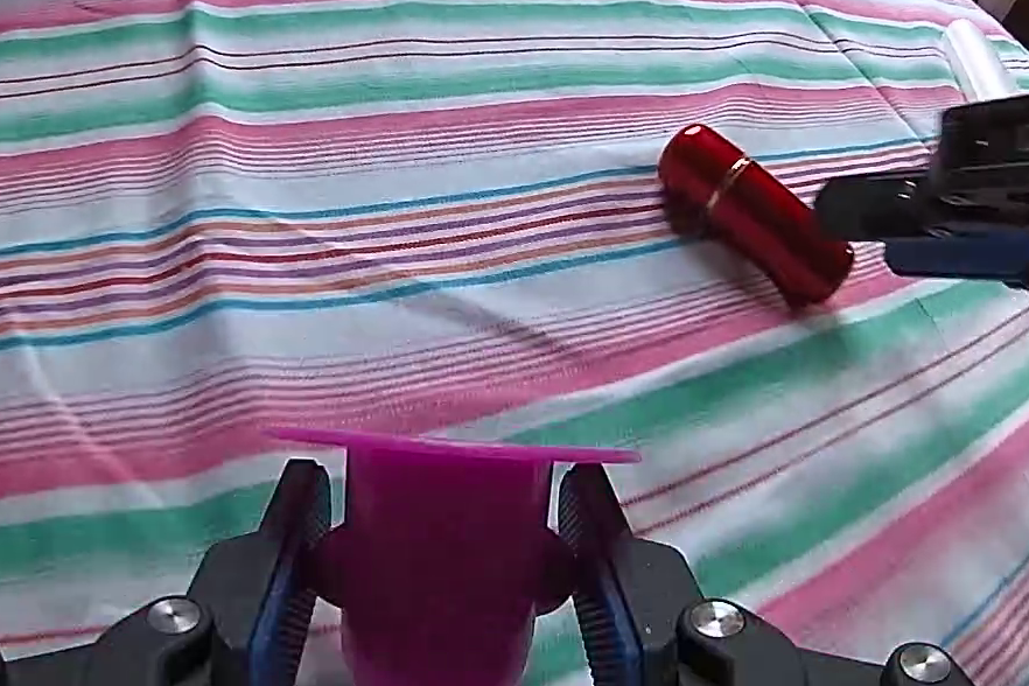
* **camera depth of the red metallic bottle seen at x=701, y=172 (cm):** 21.7
